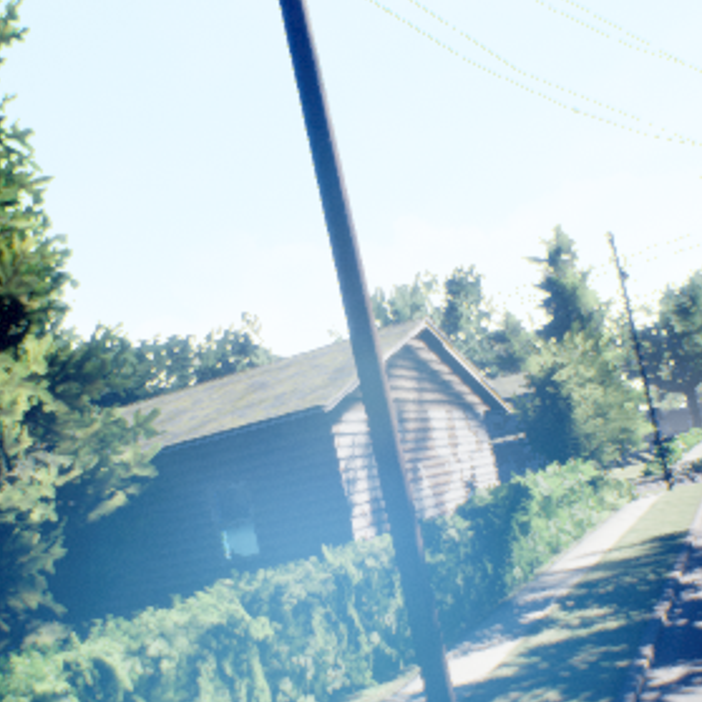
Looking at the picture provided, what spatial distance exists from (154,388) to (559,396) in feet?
75.1

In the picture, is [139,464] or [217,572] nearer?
[139,464]

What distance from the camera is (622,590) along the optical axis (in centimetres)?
1453

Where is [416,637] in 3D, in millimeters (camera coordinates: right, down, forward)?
(459, 2043, 5466)

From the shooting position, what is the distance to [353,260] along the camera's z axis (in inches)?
232

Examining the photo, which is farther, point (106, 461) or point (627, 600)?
point (106, 461)

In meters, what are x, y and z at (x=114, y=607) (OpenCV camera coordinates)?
(-5.25, 5.77, 17.29)

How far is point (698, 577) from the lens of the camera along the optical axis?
48.7 ft

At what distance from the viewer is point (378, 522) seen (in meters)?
16.0

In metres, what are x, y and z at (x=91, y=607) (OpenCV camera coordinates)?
(-5.80, 5.82, 17.46)

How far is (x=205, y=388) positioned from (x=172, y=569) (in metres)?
6.12

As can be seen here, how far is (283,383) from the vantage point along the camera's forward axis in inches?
696

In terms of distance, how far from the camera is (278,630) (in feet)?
32.9

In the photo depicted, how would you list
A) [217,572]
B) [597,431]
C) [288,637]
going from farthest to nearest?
[597,431], [217,572], [288,637]

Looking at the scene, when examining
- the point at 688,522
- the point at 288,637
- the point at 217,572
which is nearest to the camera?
the point at 288,637

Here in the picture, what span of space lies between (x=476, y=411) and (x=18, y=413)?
46.4 ft

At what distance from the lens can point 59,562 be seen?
49.9 ft

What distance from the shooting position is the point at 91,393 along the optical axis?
14.7 m

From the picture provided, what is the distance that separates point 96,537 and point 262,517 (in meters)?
3.18

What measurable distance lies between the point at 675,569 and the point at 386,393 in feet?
40.1

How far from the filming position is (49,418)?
14.4 meters

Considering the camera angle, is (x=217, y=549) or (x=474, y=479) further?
(x=474, y=479)

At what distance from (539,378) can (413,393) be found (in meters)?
10.7
